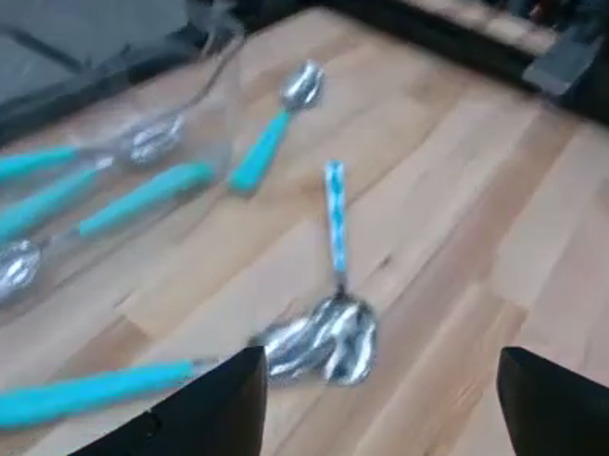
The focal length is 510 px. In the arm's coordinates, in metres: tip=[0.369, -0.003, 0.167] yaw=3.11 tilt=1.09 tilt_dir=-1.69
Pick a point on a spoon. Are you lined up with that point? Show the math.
Spoon: at (2, 277)
Spot straight below the gripper: below the image
Error right in the image ~ -0.190 m
Error up in the image ~ 0.147 m
Image right, in the arm's axes = (cos(yaw), sin(yaw)) = (cos(3.11), sin(3.11)) = (-1.000, 0.032)
Image up, in the arm's axes = (-sin(yaw), cos(yaw)) = (-0.032, -1.000)
Move = error right * image right + error up * image up = -0.190 * (-1.000, 0.032) + 0.147 * (-0.032, -1.000) = (0.185, -0.153) m
Goal = tip + move = (0.369, -0.003) + (0.185, -0.153) = (0.554, -0.156) m
Length of the move = sqrt(0.185**2 + (-0.153)**2) = 0.240 m
Lined up (within 0.02 m)? 0.240 >= 0.02, so no
